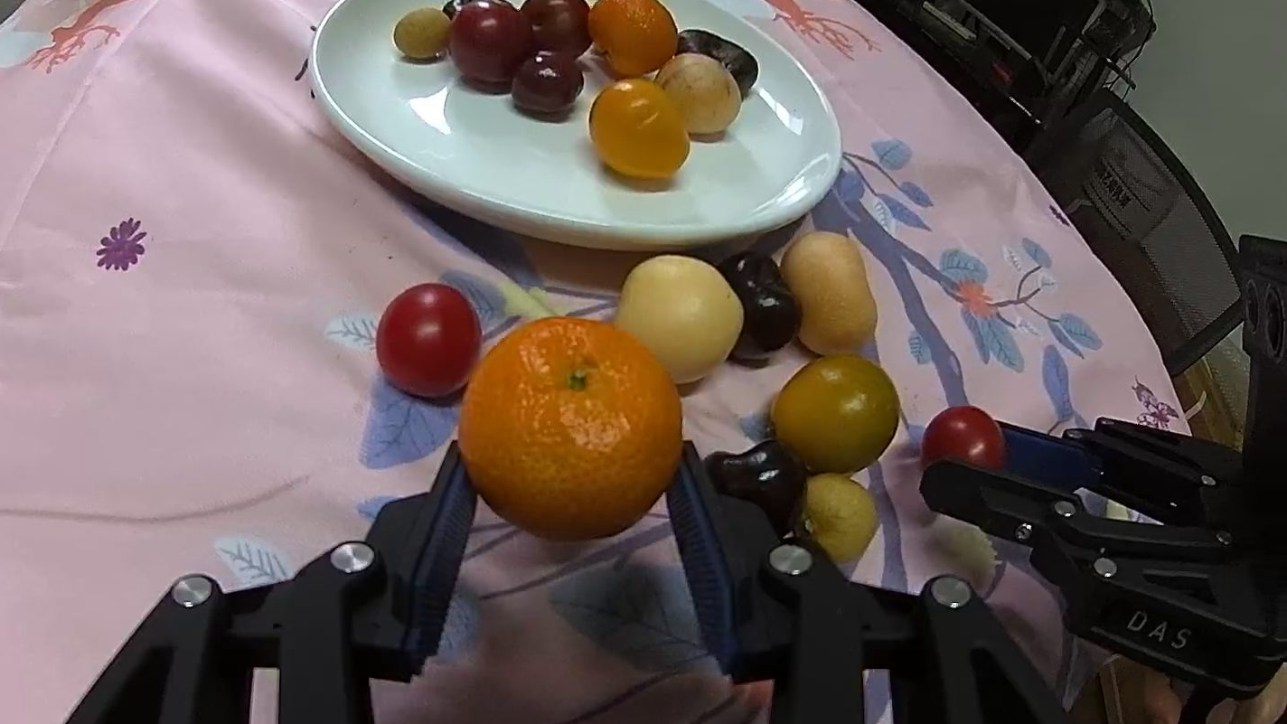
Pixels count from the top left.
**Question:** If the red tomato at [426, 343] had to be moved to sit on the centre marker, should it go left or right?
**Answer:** Right

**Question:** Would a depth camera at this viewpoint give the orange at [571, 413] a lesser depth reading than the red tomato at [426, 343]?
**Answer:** Yes

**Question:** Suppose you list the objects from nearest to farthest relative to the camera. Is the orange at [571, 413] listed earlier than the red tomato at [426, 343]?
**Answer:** Yes

